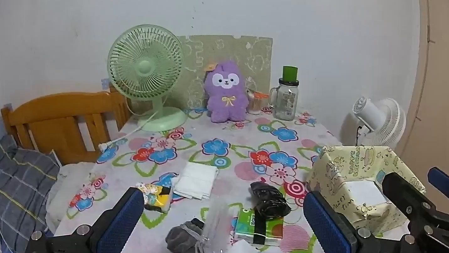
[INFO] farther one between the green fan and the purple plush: The purple plush.
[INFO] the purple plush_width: 13.0 centimetres.
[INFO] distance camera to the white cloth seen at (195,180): 36.4 centimetres.
